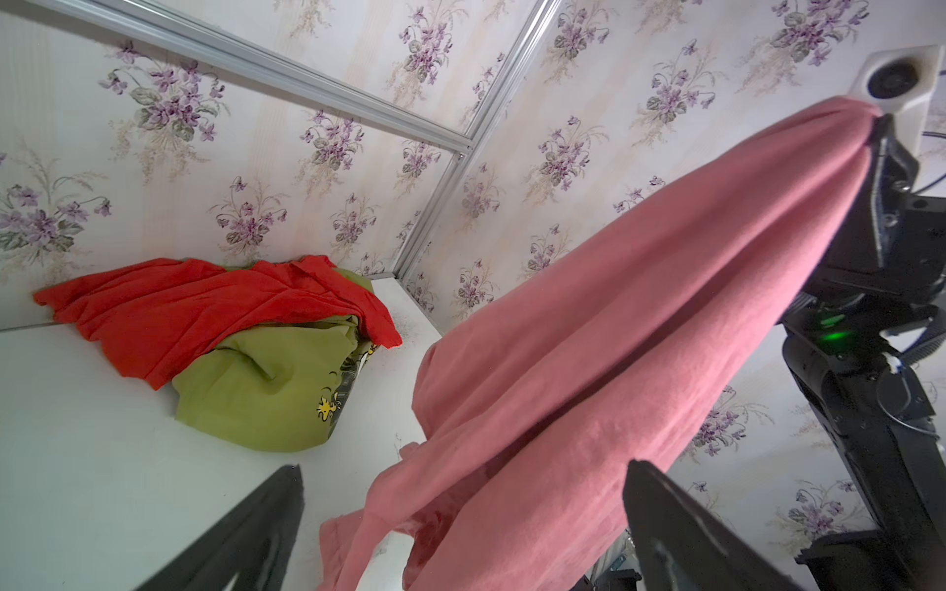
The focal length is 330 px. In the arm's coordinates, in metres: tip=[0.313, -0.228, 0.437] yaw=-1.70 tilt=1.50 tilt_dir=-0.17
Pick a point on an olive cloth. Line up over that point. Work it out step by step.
Olive cloth: pixel (266, 394)
Spot straight below the gripper: below the picture
Gap right in the picture ≈ -0.098 m
Gap up in the picture ≈ 0.247 m
Picture right, in the arm's axes = (cos(yaw), sin(yaw)) = (cos(-1.70), sin(-1.70)) = (-0.129, -0.992)
Picture up, in the arm's axes = (-sin(yaw), cos(yaw)) = (0.992, -0.129)
Move = gap right · picture right + gap up · picture up = -0.098 · (-0.129, -0.992) + 0.247 · (0.992, -0.129) = (0.258, 0.065) m
Goal = tip + move = (0.313, -0.228) + (0.258, 0.065) = (0.571, -0.163) m
Length of the move = √(0.258² + 0.065²) = 0.266 m
Already lined up (within 0.02 m)? 0.266 ≥ 0.02, so no
